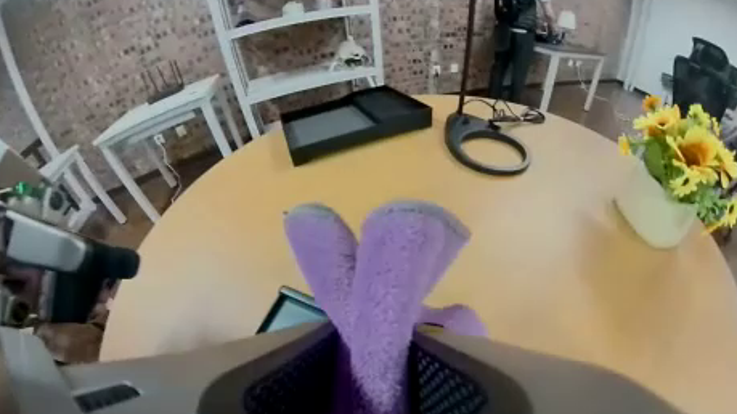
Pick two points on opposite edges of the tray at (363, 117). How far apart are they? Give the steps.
Actual size ≈ 31.9 cm
Edge pixels: (286, 140), (420, 101)
Size in pixels = √((420 - 286)² + (140 - 101)²) = 140 px
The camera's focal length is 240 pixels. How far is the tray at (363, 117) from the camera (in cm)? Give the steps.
Distance = focal length · actual size / size in pixels = 240 · 31.9 / 140 = 54.7 cm
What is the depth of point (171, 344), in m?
0.206
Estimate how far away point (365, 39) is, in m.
2.058
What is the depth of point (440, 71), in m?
2.485
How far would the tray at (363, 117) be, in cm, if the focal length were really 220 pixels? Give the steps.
Distance = focal length · actual size / size in pixels = 220 · 31.9 / 140 = 50.1 cm
